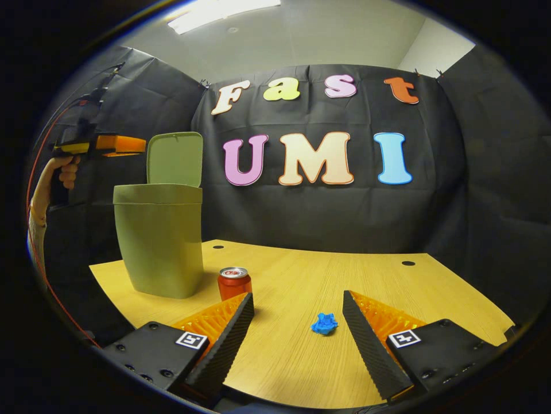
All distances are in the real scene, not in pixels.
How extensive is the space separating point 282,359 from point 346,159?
2.788 ft

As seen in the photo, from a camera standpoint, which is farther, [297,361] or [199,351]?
[297,361]

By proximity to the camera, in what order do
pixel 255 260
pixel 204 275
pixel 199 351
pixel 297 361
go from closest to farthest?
pixel 199 351 → pixel 297 361 → pixel 204 275 → pixel 255 260

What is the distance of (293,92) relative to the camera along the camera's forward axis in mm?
948

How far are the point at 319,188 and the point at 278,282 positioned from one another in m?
0.530

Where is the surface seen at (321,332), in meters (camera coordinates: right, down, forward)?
(0.066, 0.217, 0.222)

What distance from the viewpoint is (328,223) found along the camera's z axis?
81.2 cm

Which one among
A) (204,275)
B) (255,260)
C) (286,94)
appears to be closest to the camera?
(204,275)

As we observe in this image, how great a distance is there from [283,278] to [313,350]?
0.306 m

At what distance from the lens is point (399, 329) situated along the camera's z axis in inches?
2.50

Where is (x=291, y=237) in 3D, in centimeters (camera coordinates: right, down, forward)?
(7.5, 16.3, 88.0)

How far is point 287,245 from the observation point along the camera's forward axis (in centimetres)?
88.5

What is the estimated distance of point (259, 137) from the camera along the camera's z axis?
0.995 metres

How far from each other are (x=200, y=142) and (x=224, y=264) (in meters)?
0.448

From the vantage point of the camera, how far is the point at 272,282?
0.458 meters

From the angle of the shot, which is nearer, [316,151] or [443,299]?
[443,299]

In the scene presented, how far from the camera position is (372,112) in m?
0.756

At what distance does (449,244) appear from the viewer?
56.6 centimetres

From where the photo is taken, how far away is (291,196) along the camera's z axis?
889 millimetres

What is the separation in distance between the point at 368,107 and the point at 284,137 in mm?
487

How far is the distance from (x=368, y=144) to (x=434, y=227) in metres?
0.528

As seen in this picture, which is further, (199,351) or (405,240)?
(405,240)

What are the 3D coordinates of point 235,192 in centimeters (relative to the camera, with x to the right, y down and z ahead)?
(-22.1, -9.2, 102.7)
